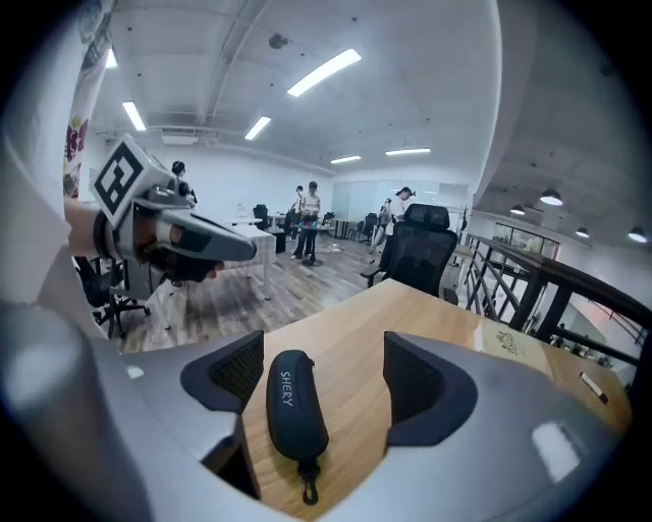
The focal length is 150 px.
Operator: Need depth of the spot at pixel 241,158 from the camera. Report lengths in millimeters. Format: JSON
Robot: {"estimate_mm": 4053}
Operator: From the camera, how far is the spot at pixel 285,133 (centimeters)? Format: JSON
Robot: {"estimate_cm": 412.4}
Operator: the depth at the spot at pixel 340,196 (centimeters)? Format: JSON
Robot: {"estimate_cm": 595.8}
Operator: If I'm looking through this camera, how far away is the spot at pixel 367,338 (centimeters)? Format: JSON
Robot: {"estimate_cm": 32.5}
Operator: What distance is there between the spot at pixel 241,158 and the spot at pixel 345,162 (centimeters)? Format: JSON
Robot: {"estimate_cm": 384.8}
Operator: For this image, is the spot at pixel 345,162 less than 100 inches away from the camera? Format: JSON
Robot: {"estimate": false}
